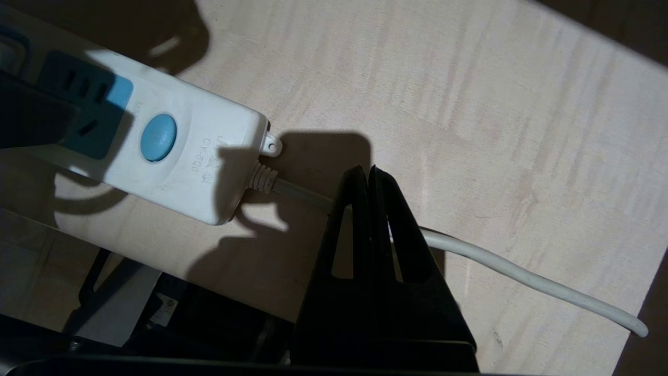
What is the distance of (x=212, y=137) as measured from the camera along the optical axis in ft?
0.460

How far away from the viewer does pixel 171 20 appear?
0.557 ft

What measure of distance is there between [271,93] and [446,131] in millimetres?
94

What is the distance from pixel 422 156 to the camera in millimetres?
177

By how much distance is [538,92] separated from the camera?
182 millimetres

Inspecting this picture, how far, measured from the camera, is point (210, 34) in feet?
0.560

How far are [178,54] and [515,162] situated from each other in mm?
185

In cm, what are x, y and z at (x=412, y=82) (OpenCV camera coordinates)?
(4.1, -5.7, 17.8)

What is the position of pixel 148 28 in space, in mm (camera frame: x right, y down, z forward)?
(-94, -82, 169)

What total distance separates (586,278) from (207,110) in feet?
0.694

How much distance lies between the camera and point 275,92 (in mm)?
172

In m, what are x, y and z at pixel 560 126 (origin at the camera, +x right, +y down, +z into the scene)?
(0.123, -0.035, 0.182)

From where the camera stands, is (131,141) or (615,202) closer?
(131,141)

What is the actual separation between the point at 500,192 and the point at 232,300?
15.3 centimetres

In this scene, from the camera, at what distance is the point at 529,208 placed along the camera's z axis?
18.1 cm

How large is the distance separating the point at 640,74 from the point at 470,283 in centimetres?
14.8

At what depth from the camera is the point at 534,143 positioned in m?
0.181

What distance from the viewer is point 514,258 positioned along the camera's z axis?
18.0 centimetres

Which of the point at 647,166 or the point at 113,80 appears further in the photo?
the point at 647,166

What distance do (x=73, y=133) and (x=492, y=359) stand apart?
0.740ft

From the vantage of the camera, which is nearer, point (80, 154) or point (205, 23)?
point (80, 154)
